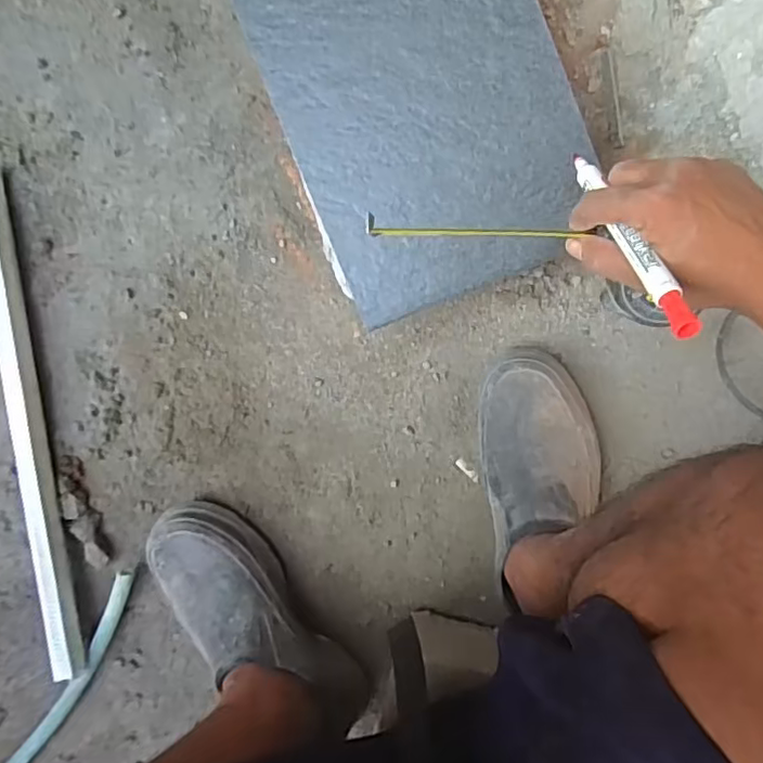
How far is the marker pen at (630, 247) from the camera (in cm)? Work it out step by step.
Opposite edges: (580, 156), (691, 337)
True size parallel to the image plane ≈ 12.6 cm
Size in the image = √((691 − 580)² + (337 − 156)²) = 212 px
Focal length ≈ 630 px
Distance = focal length × true size / size in the image = 630 × 12.6 / 212 = 37.4 cm
